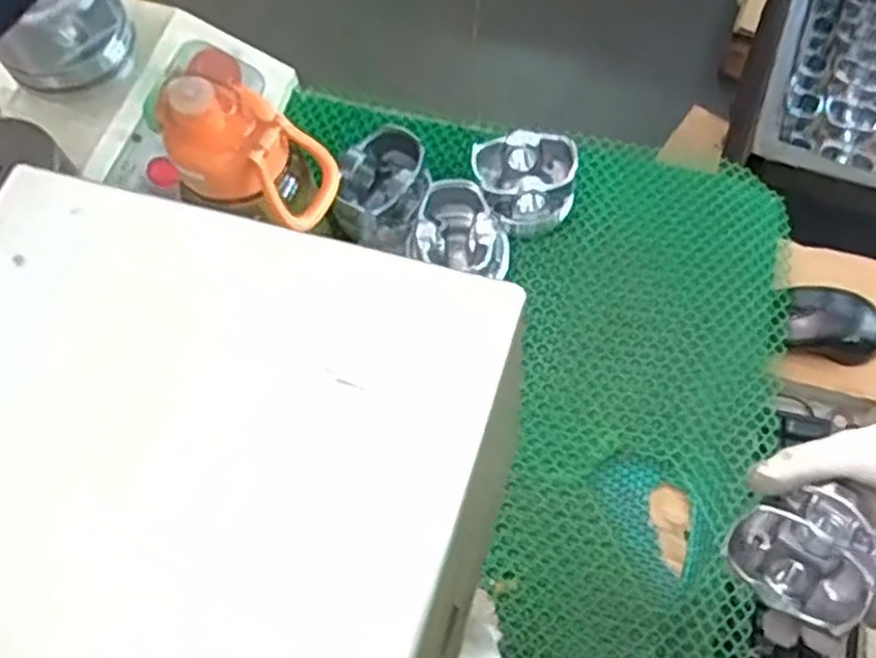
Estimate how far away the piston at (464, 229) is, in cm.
61.4
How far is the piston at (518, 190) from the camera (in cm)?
63.7
